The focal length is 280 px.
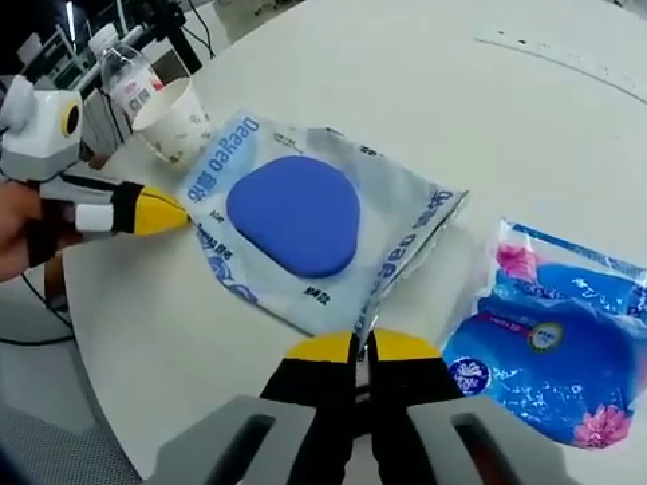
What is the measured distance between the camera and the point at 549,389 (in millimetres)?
94

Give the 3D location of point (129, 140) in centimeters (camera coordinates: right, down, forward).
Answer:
(-35.1, -16.4, 39.3)

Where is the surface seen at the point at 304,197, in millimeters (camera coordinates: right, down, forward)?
(-13, -30, 186)

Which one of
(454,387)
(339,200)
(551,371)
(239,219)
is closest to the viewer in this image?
(454,387)

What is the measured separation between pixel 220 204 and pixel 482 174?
0.644 ft

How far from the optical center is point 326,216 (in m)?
0.17

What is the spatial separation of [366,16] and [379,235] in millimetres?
400

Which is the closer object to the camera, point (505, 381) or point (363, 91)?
point (505, 381)

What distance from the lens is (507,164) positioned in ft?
0.53

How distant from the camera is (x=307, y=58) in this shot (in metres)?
0.31

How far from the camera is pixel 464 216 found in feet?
0.52

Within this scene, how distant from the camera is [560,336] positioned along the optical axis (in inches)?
3.75

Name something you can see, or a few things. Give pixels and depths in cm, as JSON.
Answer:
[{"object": "table", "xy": [556, 12], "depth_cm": 23.8}, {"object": "blue wipes pouch", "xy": [563, 332], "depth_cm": 9.4}]

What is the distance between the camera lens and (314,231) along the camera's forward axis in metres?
0.17

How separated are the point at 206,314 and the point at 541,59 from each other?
410 millimetres

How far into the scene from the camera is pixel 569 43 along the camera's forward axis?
195 mm

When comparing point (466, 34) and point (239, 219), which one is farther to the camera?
point (466, 34)

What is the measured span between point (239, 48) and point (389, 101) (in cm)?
37.8
